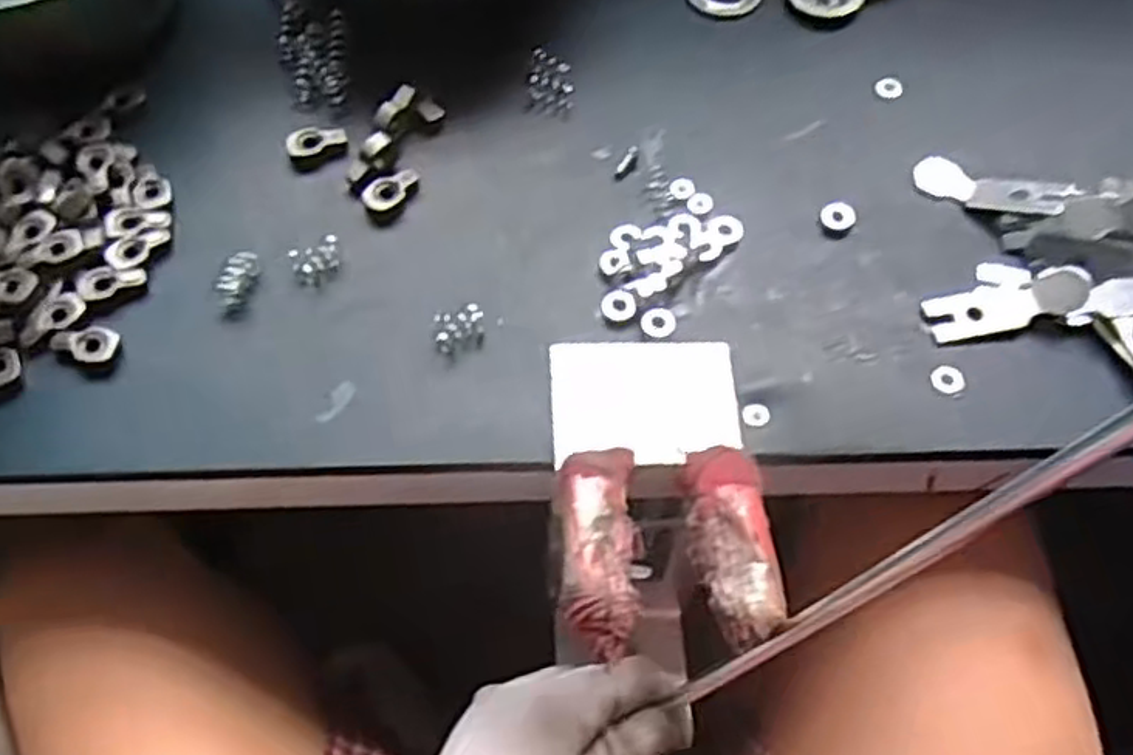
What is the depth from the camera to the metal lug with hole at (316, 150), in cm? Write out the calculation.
Edges: (286, 154), (346, 133)
Physical size across the line of sight ≈ 3.1 cm
Size in the image = √((346 − 286)² + (154 − 133)²) = 64 px
Focal length ≈ 920 px
Depth = focal length × physical size ÷ size in the image = 920 × 3.1 ÷ 64 = 44.6 cm
